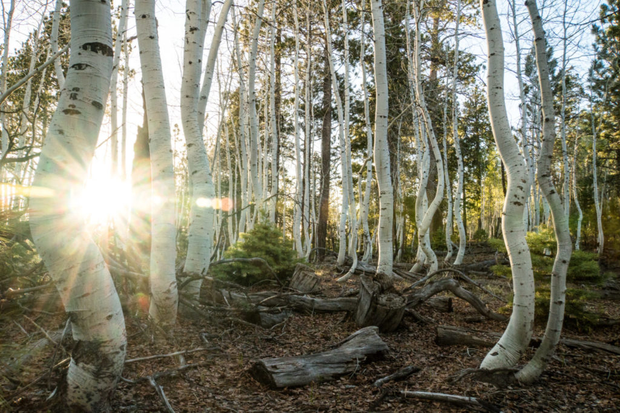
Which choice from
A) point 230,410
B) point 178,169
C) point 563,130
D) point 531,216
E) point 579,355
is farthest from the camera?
point 178,169

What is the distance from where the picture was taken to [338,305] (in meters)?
5.64

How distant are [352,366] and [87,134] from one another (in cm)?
335

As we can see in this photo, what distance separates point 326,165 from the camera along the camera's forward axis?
42.5 feet

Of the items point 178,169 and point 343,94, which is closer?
point 343,94

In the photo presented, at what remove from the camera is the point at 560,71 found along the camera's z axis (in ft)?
43.3

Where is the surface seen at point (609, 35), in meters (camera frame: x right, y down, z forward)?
(12.22, -6.97, 13.75)

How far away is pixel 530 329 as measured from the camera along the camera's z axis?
3.22m

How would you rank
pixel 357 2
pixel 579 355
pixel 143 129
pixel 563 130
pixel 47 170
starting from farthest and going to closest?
pixel 563 130 → pixel 357 2 → pixel 143 129 → pixel 579 355 → pixel 47 170

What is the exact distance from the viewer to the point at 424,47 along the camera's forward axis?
11.7 m

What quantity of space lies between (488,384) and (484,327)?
2.09 m

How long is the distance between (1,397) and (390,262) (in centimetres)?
523

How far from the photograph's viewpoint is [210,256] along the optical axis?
5051 mm

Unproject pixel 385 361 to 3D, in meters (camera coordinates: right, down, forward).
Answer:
(0.91, 1.87, 4.05)

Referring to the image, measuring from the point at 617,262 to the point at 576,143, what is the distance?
18.3 feet

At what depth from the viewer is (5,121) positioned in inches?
487

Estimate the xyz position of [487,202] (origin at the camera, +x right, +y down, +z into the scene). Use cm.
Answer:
(2161, -44, 4112)

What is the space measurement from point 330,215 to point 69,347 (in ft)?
106

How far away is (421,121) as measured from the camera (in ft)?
35.4

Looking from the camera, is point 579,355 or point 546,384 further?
point 579,355

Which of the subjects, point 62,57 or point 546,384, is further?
point 62,57

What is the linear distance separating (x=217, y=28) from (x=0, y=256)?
4036 mm

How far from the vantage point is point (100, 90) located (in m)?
2.29
